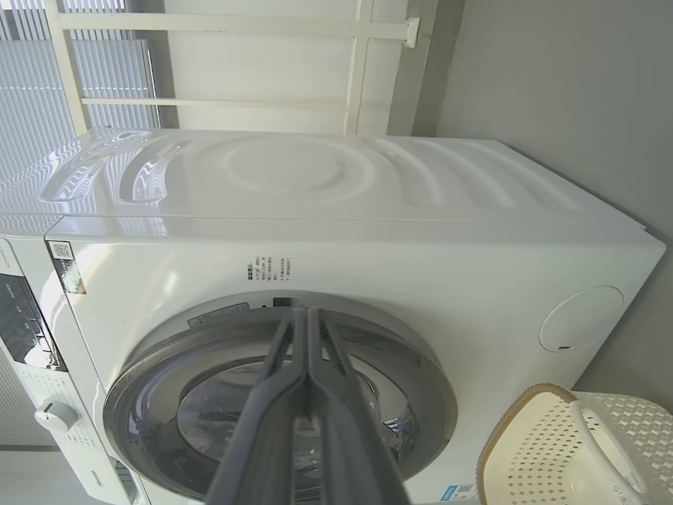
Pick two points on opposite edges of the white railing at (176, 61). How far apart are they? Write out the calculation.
Real span ≈ 75.5 cm
Edges: (56, 61), (365, 61)
Span in the image = 365 − 56 = 309 px
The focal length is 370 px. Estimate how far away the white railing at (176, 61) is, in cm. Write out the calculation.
Depth = focal length × real span / span in the image = 370 × 75.5 / 309 = 90.4 cm
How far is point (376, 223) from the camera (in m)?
0.380
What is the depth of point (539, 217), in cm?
40.5
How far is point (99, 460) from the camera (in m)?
0.551
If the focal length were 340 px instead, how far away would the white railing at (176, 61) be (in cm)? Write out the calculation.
Depth = focal length × real span / span in the image = 340 × 75.5 / 309 = 83.1 cm
